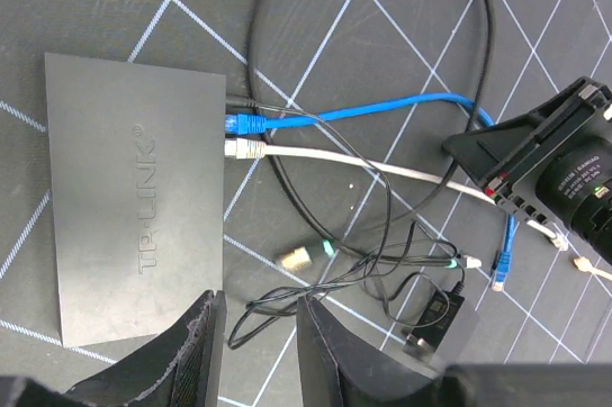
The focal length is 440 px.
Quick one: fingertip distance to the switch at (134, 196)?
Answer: It measures 5.2 inches.
